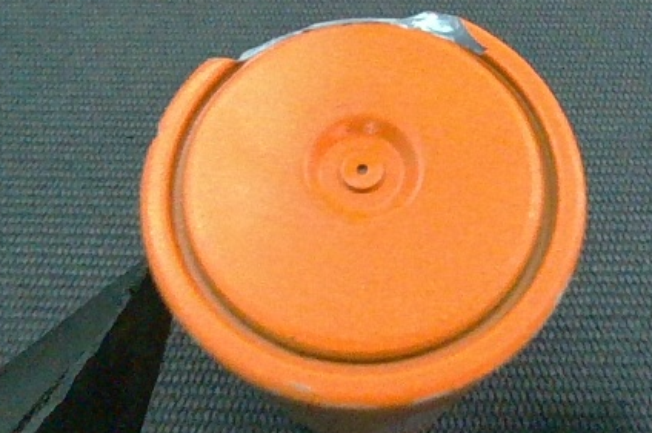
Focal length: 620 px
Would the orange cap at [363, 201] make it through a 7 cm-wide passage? yes
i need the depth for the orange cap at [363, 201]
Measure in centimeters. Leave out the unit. 7
